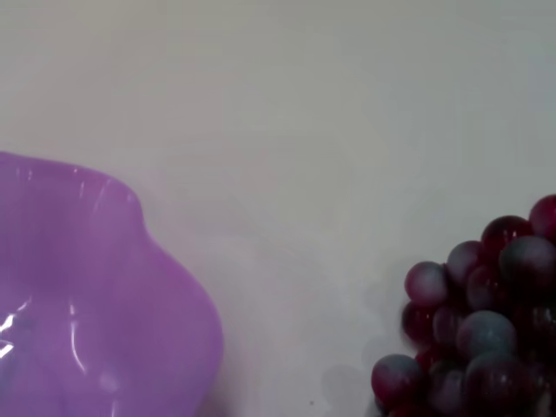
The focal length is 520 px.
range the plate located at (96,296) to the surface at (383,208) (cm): 14.7
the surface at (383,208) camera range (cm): 27.8
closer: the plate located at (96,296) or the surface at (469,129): plate located at (96,296)
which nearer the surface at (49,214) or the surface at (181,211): surface at (49,214)
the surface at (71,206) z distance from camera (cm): 22.9
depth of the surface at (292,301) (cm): 24.4
